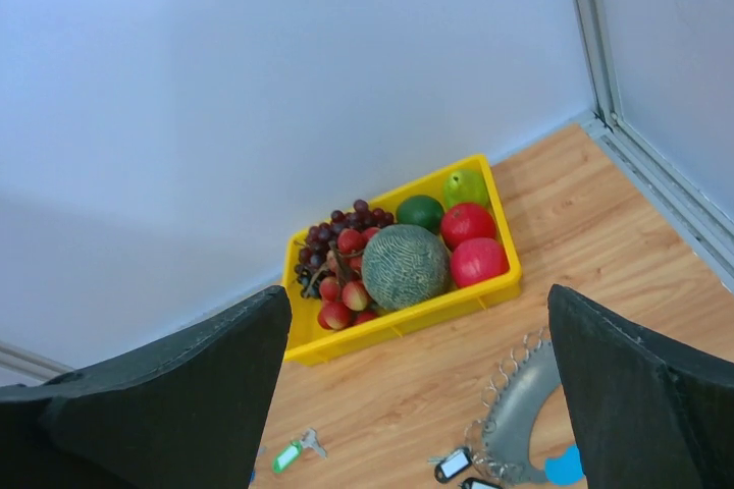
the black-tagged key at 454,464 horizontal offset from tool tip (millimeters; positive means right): 45
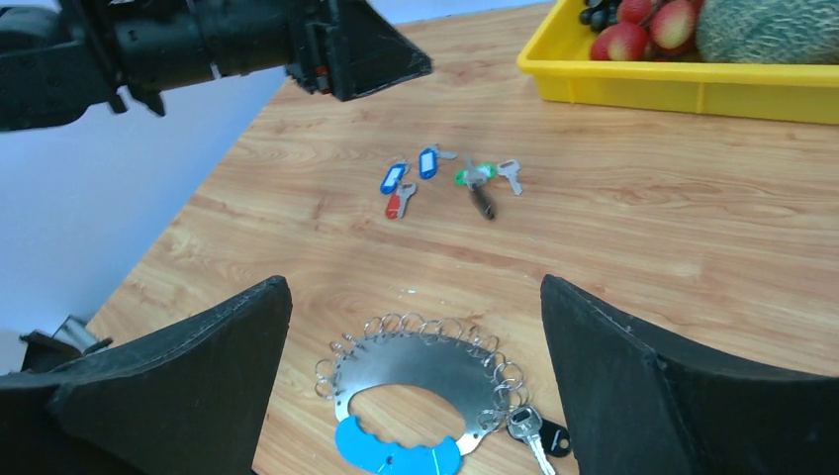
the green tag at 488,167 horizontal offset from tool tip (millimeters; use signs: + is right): 87
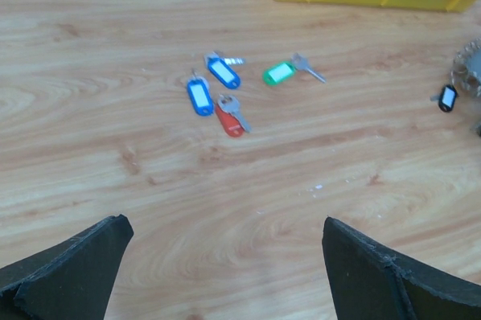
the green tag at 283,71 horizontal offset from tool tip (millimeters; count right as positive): 74
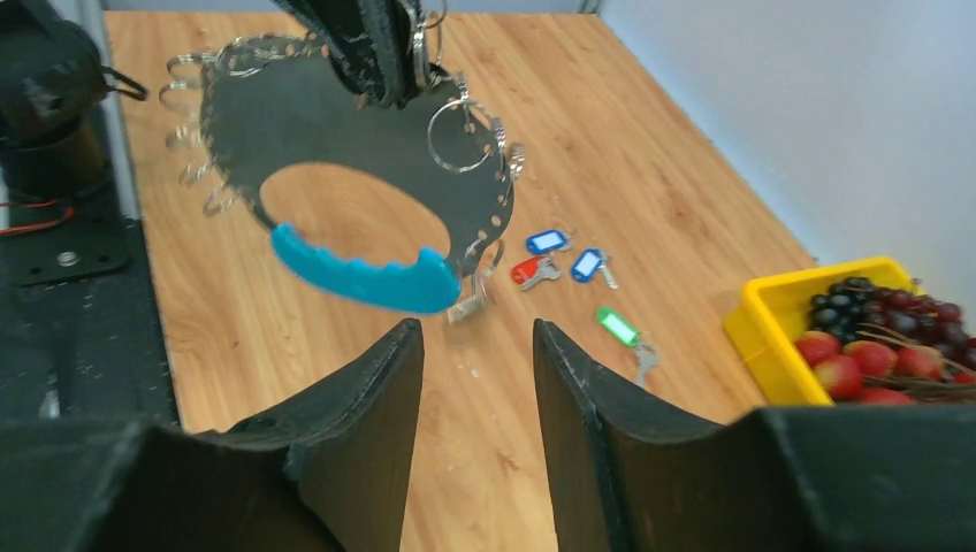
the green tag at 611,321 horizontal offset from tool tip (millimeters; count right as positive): 129
